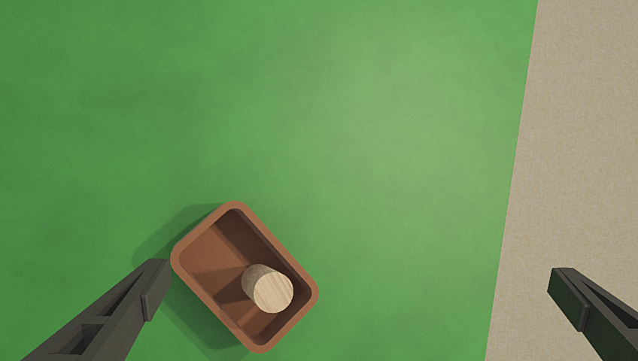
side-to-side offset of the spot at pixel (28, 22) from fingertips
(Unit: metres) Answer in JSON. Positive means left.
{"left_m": 0.221}
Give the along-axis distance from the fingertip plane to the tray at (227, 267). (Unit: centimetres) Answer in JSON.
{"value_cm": 20.0}
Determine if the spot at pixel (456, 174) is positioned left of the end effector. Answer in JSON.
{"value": false}
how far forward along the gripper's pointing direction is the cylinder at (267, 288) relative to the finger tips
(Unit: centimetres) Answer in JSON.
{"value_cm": 14.9}
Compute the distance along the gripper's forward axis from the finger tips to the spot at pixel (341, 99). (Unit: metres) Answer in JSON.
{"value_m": 0.288}
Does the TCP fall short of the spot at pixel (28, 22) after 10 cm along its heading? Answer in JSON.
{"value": true}
